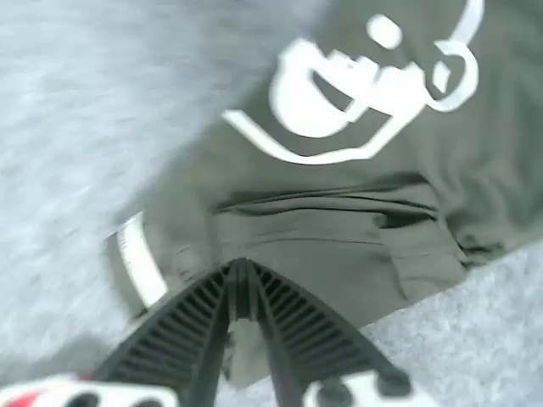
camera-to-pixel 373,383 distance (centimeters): 7.5
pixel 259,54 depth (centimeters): 19.0
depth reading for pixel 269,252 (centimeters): 21.2
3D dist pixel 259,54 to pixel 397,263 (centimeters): 13.2
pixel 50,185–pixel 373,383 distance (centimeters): 20.7
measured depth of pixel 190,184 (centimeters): 20.4
